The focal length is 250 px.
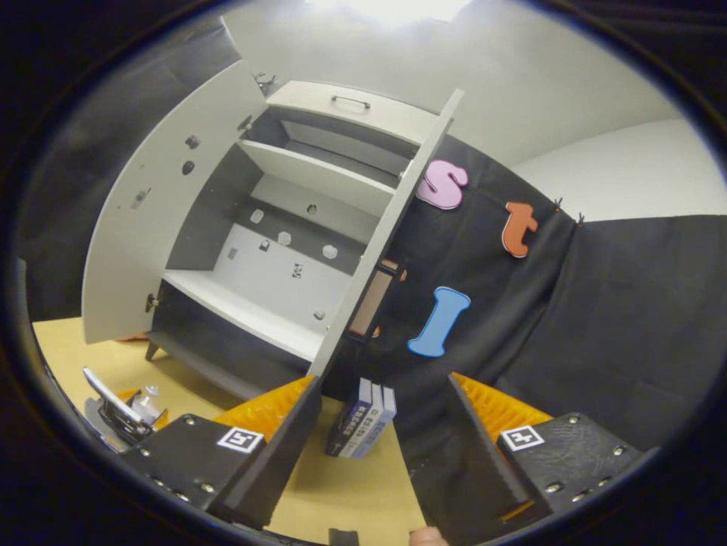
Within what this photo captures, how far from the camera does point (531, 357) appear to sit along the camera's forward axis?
0.785 m

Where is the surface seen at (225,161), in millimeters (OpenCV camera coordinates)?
(-361, -327, 492)

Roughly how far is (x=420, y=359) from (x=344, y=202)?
0.727m

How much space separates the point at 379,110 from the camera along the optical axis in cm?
49.2

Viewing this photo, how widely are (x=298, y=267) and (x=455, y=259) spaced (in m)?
0.551

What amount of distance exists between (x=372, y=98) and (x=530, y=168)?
1.655 m

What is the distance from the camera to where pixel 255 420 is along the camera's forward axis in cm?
8.6

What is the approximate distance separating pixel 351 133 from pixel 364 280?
0.526 meters

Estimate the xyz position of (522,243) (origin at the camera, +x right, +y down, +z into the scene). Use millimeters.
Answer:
(660, -147, 852)

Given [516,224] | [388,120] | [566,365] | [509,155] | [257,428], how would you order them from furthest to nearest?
[509,155]
[516,224]
[566,365]
[388,120]
[257,428]

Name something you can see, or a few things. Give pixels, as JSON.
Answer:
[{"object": "bottle", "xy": [150, 396]}]

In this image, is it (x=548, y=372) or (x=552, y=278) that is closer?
(x=548, y=372)

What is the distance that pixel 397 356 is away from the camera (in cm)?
89.9

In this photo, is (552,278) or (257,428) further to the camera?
(552,278)

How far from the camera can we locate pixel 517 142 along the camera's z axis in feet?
4.380

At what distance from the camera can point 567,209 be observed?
0.964 m

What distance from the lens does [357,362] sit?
893mm

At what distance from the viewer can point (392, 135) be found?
49.8 cm
